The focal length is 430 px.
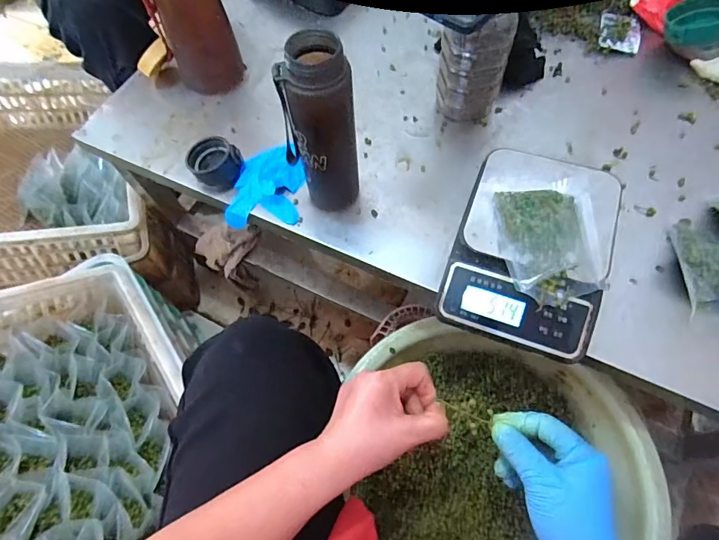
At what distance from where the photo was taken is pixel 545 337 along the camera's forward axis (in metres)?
0.430

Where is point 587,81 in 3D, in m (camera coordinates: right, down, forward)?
(0.323, -0.267, 0.613)

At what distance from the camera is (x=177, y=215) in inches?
31.86

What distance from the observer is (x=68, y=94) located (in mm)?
931

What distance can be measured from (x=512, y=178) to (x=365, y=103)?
24.8cm

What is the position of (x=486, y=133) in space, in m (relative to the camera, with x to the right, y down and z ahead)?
(0.169, -0.182, 0.574)

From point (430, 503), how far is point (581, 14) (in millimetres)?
732

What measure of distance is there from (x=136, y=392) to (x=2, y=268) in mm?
352

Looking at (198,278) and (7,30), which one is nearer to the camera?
(198,278)

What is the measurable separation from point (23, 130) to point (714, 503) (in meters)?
1.540

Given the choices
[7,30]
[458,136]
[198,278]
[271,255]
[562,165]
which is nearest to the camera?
[562,165]

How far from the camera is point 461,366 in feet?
2.011

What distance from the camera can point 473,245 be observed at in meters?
0.446

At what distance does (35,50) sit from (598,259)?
1.902m

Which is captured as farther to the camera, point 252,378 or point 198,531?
point 252,378

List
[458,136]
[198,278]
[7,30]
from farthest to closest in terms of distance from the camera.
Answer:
[7,30] > [198,278] > [458,136]

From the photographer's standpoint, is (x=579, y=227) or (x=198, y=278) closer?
(x=579, y=227)

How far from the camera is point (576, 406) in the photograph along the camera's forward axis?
1.897 feet

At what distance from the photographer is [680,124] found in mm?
568

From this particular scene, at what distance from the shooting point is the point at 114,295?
702mm

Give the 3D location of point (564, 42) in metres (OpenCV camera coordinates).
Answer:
(0.308, -0.340, 0.648)

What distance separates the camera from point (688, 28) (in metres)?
0.579

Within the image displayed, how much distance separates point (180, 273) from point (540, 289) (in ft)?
2.479
